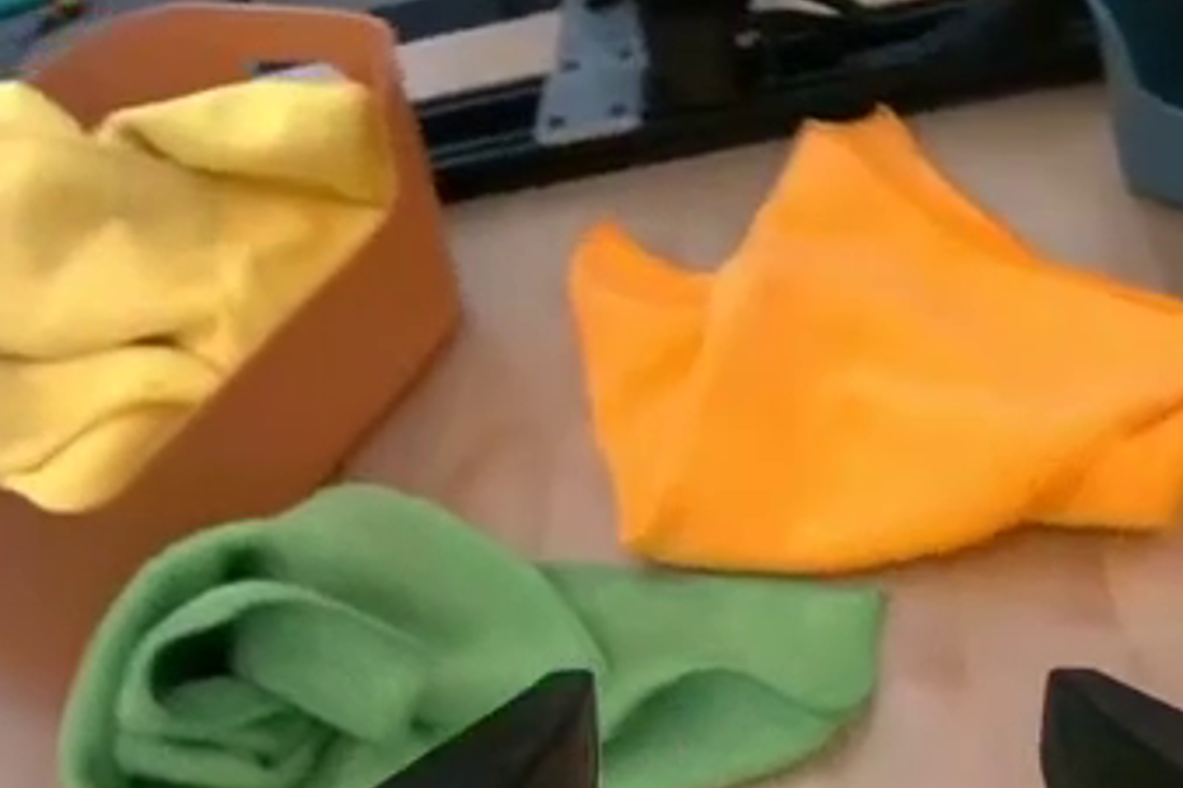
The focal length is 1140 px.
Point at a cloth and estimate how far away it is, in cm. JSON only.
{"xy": [880, 394], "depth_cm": 37.9}
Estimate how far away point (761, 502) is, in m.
0.370
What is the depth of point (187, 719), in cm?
31.9
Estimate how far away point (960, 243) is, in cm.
43.9
